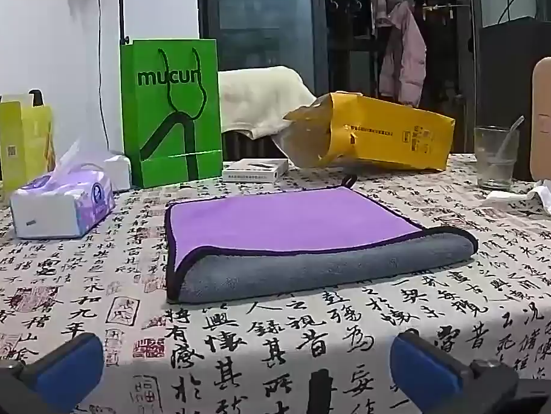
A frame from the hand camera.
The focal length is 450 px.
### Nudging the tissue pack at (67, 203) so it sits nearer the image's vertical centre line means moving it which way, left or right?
Right

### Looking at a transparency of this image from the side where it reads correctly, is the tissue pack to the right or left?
Left

